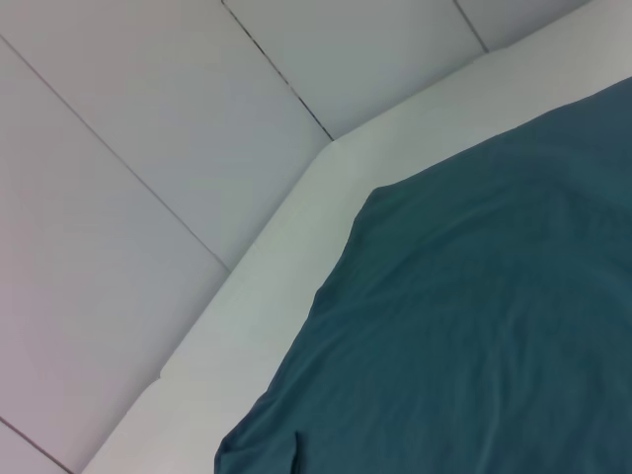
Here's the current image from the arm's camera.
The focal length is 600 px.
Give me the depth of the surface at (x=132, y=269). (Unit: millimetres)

922

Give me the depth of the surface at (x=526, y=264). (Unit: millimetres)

468

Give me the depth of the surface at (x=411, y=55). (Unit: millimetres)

1002

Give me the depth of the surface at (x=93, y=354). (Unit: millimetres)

865

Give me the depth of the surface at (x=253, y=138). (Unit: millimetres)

1111

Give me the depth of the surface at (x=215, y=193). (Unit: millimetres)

1041

